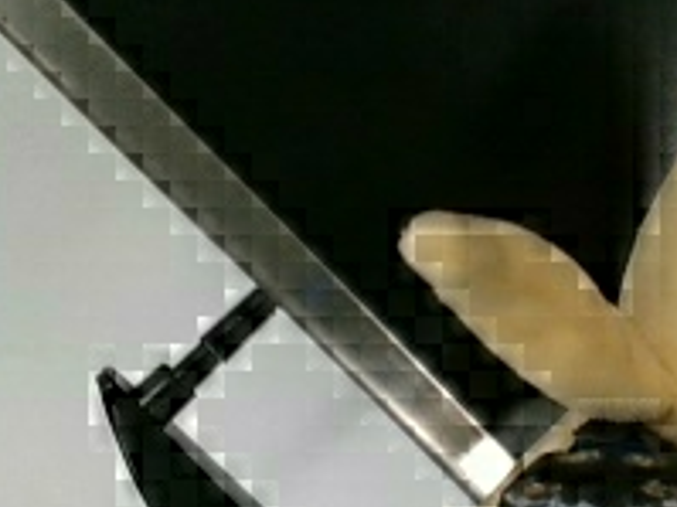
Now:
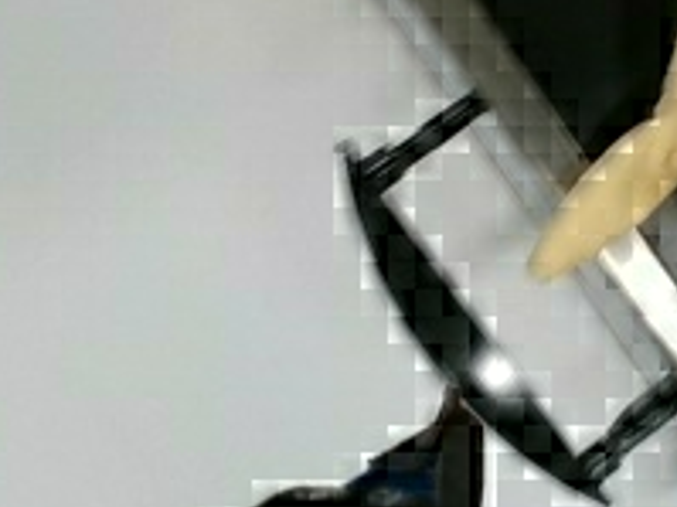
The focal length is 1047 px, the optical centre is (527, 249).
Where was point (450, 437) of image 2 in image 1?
on the gripper
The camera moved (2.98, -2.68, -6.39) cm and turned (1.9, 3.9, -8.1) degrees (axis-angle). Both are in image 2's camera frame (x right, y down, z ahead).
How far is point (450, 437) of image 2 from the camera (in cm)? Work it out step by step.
Match in image 1: it moves with the camera, so can't triangulate
Estimated depth ~ 14.2 cm
